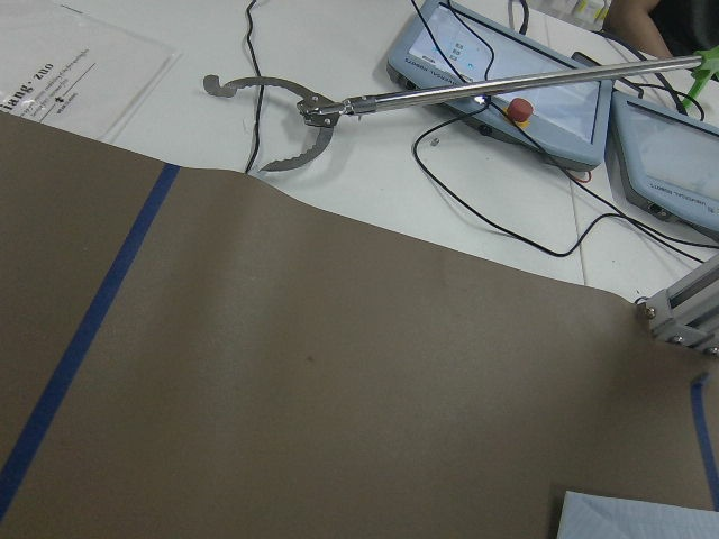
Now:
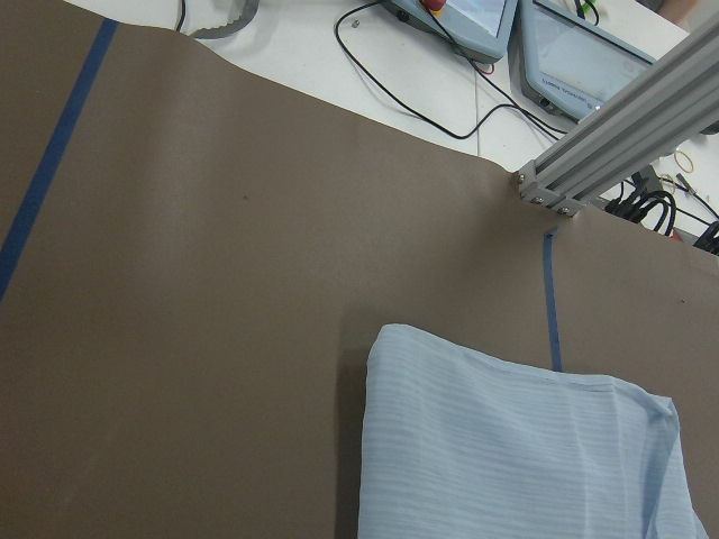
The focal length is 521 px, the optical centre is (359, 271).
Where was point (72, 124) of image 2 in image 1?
[117, 284]
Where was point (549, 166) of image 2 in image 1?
[689, 300]
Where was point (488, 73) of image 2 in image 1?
[584, 181]
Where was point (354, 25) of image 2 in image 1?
[433, 143]
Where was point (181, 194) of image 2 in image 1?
[234, 361]
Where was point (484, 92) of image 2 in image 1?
[583, 202]
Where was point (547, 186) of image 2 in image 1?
[689, 324]
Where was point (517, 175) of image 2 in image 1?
[644, 308]
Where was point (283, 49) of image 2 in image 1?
[359, 175]
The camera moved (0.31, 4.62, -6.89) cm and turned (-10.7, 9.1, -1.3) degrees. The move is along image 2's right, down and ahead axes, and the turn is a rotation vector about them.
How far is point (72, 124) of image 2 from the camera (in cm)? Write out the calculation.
Match in image 1: (117, 284)
Lens distortion: small
Corrected for the turn = (117, 284) rotated by (10.7, -9.1, 1.3) degrees = (3, 175)
Shift in x = 3 - 72 = -69 px
Pixels from centre = 3 - 359 = -356 px
Depth = (focal length * move right - pixels from centre * move ahead) / shift = (521 * 0.31 - (-356) * (-6.89)) / (-69) = (161.51 - 2452.84) / (-69) = -2291.33 / (-69) = 33.2 cm
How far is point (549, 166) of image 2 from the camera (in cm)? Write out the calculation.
Match in image 1: (689, 300)
Lens distortion: small
Corrected for the turn = (689, 300) rotated by (10.7, -9.1, 1.3) degrees = (585, 210)
Shift in y = 210 - 166 = 44 px
Pixels from centre = 210 - 271 = -61 px
Depth = (focal length * move down - pixels from centre * move ahead) / shift = (521 * 4.62 - (-61) * (-6.89)) / 44 = (2407.02 - 420.29) / 44 = 1986.73 / 44 = 45.2 cm
